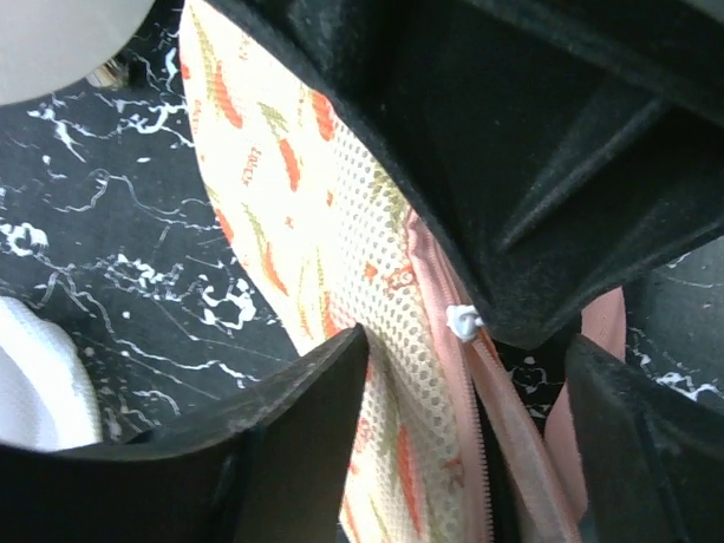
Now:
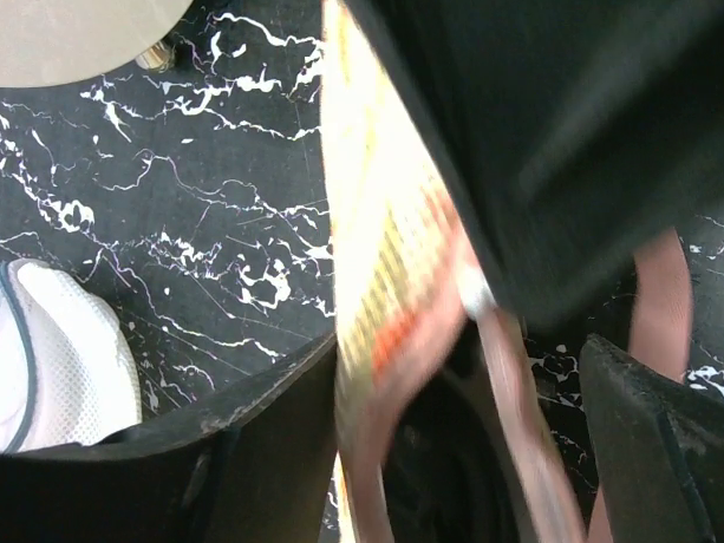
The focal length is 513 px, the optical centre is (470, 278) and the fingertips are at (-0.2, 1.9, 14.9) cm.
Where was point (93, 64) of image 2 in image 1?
[42, 82]
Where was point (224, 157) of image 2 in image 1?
[183, 176]
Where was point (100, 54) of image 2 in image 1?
[50, 72]
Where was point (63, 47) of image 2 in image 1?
[10, 65]
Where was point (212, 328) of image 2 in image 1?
[174, 351]
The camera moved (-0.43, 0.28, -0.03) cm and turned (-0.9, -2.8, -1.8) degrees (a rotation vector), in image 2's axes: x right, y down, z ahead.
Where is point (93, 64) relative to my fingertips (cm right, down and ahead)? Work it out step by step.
Same point in image 1: (42, 82)
Lens distortion: small
With the camera's turn undone = (42, 82) rotated by (0.9, 2.8, 1.8) degrees = (87, 68)
Shift in x = 87 - 93 = -6 px, too small to triangulate
Depth by eye ~ 26.6 cm
Right of the camera ~ -19.9 cm
Down from the camera ~ -11.3 cm
Offset = (right, down, depth) - fingertips = (-19.9, -11.3, 26.6) - (-0.2, 1.9, 14.9) = (-19.7, -13.2, 11.7) cm
If I closed now, would that point be between the fingertips? no
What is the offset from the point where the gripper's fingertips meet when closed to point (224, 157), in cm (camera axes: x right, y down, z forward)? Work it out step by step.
Same point in image 1: (183, 176)
Lens distortion: small
With the camera's turn undone = (183, 176) rotated by (0.9, 2.8, 1.8) degrees = (218, 162)
Shift in x = 218 - 224 = -6 px, too small to triangulate
Depth by eye ~ 31.1 cm
Right of the camera = (x - centre x) * depth / focal length = (224 - 470) * 31.1 / 513 = -14.9 cm
Down from the camera = (y - centre y) * depth / focal length = (157 - 278) * 31.1 / 513 = -7.3 cm
Offset = (right, down, depth) - fingertips = (-14.9, -7.3, 31.1) - (-0.2, 1.9, 14.9) = (-14.7, -9.2, 16.2) cm
If I closed now, would that point be between the fingertips? no
